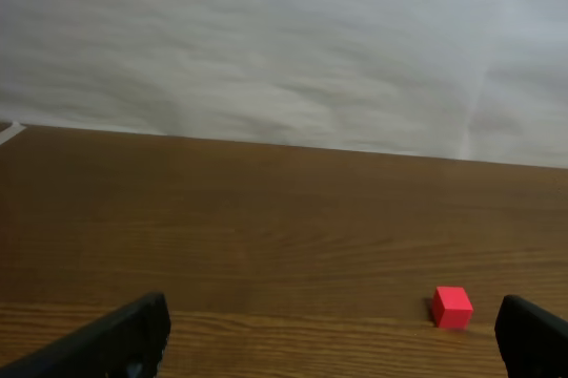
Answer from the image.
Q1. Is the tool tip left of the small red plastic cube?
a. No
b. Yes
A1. b.

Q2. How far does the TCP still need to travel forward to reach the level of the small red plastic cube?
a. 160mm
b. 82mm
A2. a.

